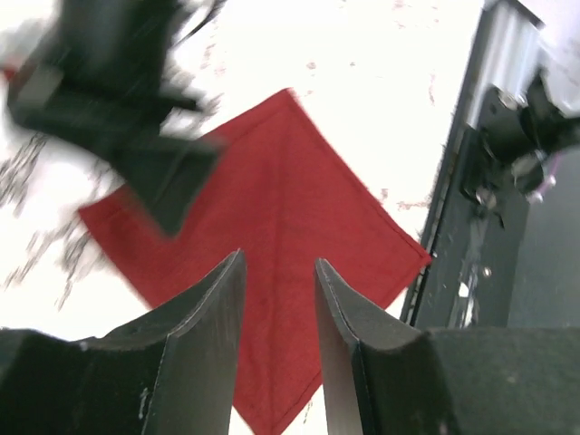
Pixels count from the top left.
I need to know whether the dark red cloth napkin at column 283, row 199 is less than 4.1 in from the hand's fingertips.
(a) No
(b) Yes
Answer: (a) No
